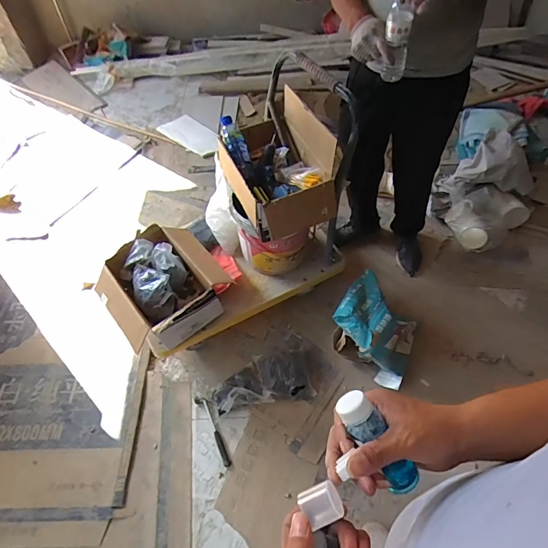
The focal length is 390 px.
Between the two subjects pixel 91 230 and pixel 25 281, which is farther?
pixel 91 230

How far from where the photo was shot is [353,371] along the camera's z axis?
151.0 centimetres

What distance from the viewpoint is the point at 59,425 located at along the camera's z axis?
1428 mm

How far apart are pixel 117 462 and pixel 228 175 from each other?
3.463 ft

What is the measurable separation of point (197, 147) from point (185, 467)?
1.635m

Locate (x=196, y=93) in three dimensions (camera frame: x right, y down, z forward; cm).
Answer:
(-49.5, -114.8, 249.6)

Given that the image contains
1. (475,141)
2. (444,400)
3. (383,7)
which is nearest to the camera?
(383,7)

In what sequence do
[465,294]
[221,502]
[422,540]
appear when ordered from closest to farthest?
[422,540], [221,502], [465,294]

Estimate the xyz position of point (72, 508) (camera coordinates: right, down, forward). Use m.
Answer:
(-0.658, 0.766, 1.285)

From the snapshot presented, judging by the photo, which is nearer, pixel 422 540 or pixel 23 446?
pixel 422 540

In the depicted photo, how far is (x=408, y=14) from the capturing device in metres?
0.895

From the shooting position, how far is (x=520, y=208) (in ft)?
6.090

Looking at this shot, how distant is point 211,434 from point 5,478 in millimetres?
701

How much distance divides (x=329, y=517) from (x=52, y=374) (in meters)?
1.509

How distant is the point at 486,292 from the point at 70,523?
1.801 metres

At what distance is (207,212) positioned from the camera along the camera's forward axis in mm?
1563

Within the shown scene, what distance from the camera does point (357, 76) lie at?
1045 millimetres

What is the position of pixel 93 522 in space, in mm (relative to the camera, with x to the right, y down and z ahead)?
(-577, 794, 1259)

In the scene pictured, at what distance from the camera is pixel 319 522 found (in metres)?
0.351

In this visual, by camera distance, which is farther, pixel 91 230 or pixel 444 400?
pixel 91 230

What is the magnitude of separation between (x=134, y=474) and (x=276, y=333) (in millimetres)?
711

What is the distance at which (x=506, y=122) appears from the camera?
1886 millimetres

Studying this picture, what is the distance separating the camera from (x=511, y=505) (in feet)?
0.832
